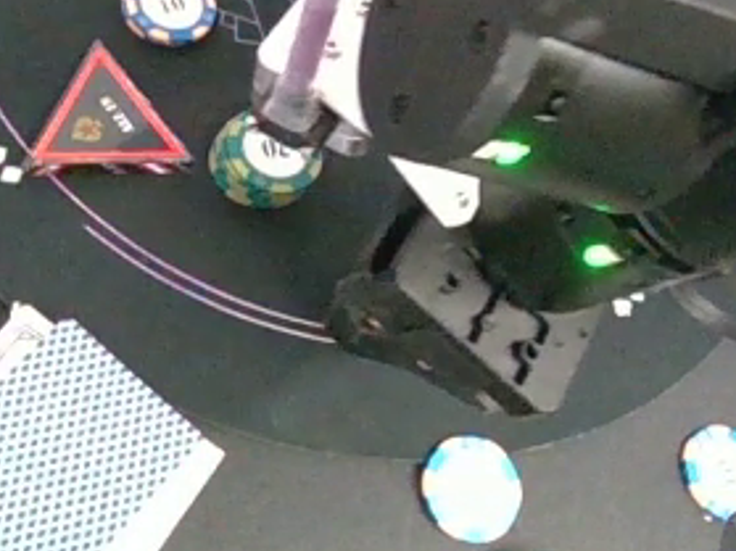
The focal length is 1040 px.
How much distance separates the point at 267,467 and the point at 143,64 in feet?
0.587

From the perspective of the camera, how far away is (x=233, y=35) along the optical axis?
45.7 cm

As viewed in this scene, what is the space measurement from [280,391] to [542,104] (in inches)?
8.91

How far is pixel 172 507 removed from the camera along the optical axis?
354 millimetres

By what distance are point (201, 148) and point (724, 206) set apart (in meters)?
0.241

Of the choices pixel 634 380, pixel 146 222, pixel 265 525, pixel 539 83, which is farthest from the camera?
pixel 634 380

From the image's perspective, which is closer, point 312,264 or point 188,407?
point 188,407

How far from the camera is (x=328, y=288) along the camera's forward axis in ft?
1.385

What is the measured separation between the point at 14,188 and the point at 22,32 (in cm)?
7.5

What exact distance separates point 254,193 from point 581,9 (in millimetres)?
250

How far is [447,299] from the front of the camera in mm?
299

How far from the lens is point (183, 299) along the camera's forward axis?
0.398 meters

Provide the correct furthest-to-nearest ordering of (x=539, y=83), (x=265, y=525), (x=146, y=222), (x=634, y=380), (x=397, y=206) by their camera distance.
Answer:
(x=634, y=380) → (x=146, y=222) → (x=265, y=525) → (x=397, y=206) → (x=539, y=83)

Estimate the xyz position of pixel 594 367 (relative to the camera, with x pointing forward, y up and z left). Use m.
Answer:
(0.452, -0.038, -0.093)

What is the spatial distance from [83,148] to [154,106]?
1.72 inches

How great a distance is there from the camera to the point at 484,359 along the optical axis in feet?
0.986

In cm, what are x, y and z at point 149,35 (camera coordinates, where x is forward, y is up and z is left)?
(43.5, 10.4, 9.4)

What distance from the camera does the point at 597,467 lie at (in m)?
0.435

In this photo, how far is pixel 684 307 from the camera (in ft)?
1.568

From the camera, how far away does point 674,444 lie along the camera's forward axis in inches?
17.84

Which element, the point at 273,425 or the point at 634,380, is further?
the point at 634,380

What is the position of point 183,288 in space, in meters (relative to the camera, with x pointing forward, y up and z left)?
(0.399, -0.005, 0.072)

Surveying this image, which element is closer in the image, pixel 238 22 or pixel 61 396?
pixel 61 396
